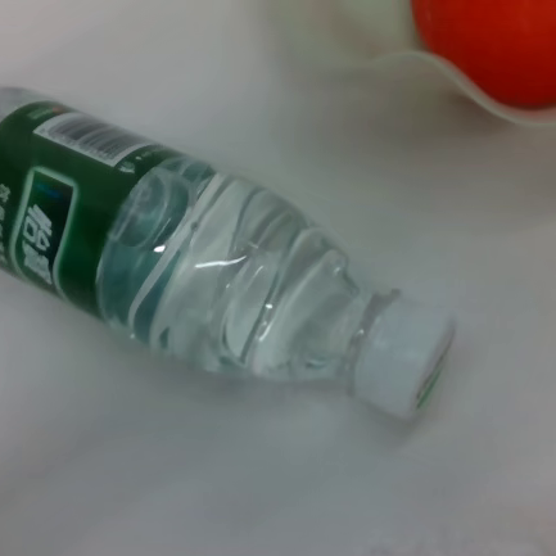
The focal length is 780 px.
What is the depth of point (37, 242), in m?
0.23
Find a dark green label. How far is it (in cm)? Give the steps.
Position in the image: (102, 225)
Edges: (19, 277), (93, 118)
Span in pixels = √((93 − 19)² + (277 − 118)²) = 175 px
Actual span ≈ 5.5 cm
Distance from the camera = focal length × actual span ÷ span in pixels = 780 × 5.5 ÷ 175 = 24.5 cm
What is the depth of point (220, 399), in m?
0.26
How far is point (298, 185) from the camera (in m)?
0.29
